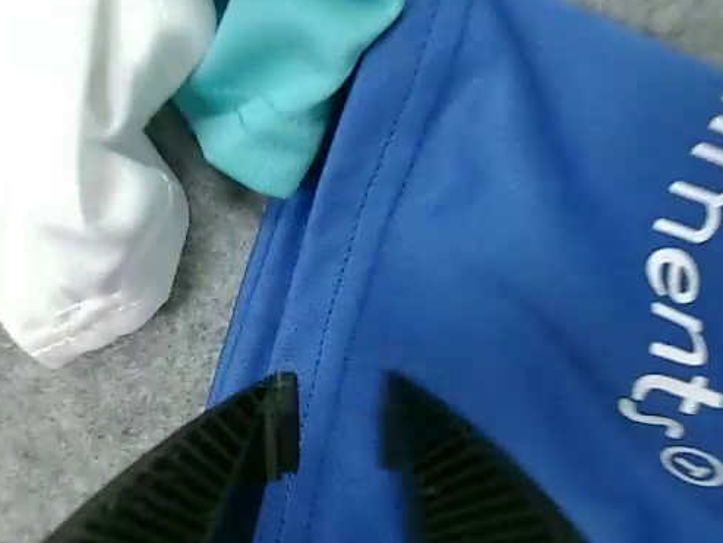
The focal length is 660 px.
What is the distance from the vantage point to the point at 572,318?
144 millimetres

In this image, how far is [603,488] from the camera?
0.493ft

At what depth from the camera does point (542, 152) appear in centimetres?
13.8

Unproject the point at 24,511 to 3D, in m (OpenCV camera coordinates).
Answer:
(-0.086, 0.061, 0.166)

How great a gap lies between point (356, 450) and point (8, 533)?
0.318ft

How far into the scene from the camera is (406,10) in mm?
127

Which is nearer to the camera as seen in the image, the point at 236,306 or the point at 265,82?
the point at 265,82

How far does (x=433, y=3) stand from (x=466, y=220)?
4.3 cm

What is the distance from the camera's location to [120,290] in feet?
0.44

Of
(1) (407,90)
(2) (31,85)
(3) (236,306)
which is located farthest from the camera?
(3) (236,306)

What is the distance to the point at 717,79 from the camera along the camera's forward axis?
13.7cm

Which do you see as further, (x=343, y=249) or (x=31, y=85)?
(x=343, y=249)

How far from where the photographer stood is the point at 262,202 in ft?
0.49

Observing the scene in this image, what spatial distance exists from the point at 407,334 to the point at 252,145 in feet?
0.17

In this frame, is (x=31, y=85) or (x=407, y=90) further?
(x=407, y=90)

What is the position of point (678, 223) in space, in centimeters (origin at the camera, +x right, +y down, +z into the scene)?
(6.4, -1.0, 14.1)

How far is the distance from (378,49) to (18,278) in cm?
8.2

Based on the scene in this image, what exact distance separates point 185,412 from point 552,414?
85 millimetres

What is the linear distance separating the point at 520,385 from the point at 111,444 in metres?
0.10

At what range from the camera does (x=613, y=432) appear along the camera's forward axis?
0.15 meters

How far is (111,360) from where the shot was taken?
158 mm

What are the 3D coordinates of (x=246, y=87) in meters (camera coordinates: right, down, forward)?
(-0.022, -0.036, 0.128)

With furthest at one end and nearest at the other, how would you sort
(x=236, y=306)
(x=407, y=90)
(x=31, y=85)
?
(x=236, y=306) > (x=407, y=90) > (x=31, y=85)
